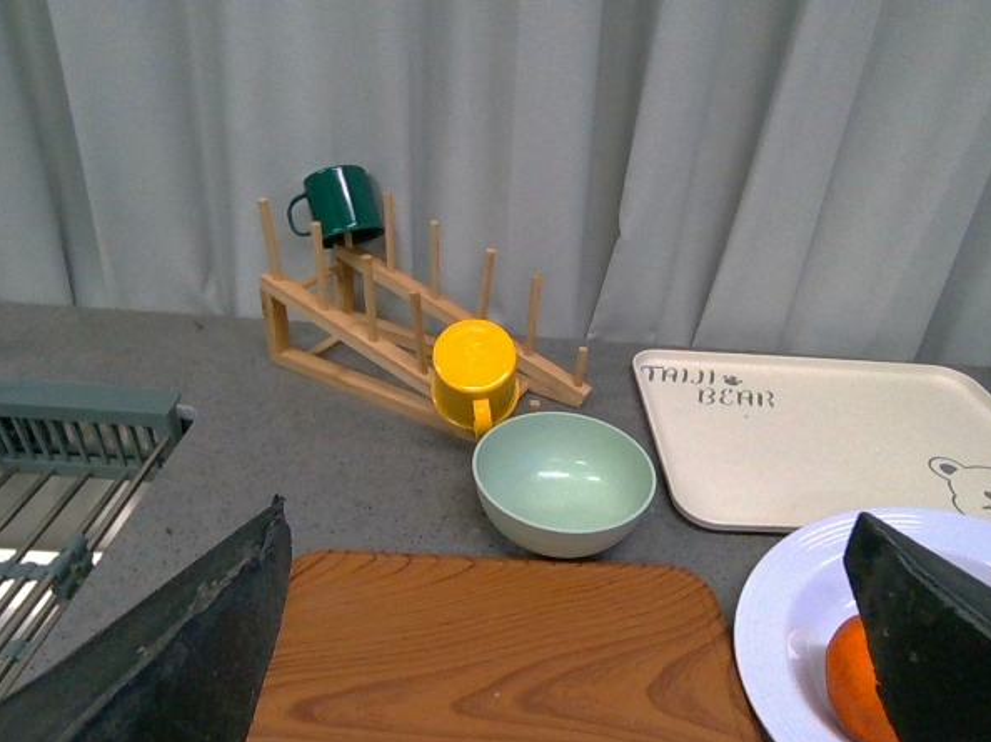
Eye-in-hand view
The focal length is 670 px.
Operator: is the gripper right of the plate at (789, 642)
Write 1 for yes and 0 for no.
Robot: 0
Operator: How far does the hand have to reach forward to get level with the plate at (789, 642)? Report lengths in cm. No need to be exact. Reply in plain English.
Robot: Depth-wise, along the approach, the plate at (789, 642) lies in front of the fingers by 21 centimetres.
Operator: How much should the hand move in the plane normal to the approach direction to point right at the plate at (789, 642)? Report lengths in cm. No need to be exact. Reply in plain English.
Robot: The alignment correction needed for the plate at (789, 642) in the end effector's frame is 17 centimetres to the right and 27 centimetres down.
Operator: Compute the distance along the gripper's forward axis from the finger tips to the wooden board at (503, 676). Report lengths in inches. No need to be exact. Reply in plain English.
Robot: The axial distance from the jaws to the wooden board at (503, 676) is 7 inches.
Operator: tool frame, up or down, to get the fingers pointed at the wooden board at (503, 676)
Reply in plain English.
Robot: For pointing at the wooden board at (503, 676), the required vertical shift in the gripper frame is down.
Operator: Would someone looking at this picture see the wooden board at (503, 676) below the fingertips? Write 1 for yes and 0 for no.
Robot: 1.
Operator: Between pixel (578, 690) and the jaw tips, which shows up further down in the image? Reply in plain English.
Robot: Pixel (578, 690) is further down in the image.
